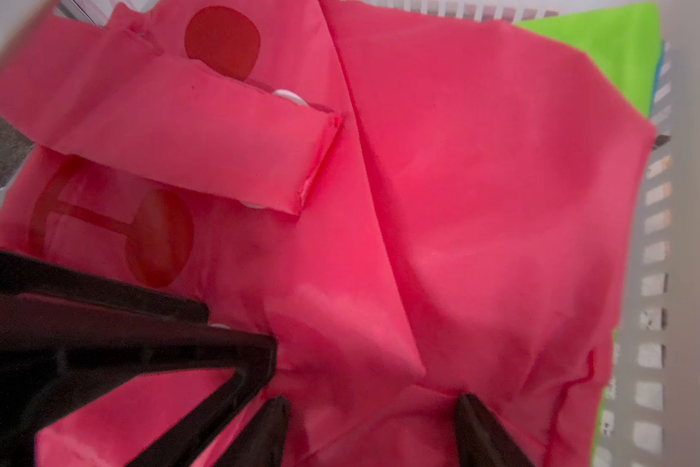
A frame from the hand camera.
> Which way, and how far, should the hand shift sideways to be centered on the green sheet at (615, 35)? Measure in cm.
Right by 9.2cm
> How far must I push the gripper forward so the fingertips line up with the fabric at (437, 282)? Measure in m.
0.013m
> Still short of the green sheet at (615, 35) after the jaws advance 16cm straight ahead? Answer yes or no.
No
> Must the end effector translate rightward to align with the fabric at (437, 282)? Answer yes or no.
Yes
